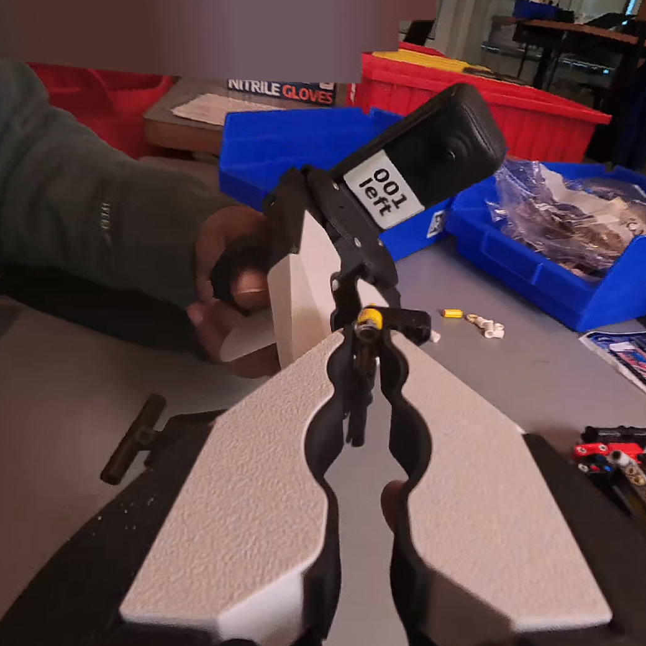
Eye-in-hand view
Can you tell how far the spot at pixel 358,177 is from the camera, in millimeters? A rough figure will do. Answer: 281 millimeters
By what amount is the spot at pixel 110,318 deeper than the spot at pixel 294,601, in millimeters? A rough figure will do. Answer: 304 millimeters
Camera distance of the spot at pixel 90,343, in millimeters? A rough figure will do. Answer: 355 millimeters
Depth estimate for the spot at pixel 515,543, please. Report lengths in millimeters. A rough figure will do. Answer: 67 millimeters
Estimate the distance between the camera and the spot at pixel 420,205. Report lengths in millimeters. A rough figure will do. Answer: 277 millimeters
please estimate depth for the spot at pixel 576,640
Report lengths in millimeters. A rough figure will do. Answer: 54 millimeters
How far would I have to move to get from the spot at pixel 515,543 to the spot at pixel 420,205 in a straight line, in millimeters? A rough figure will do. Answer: 231 millimeters
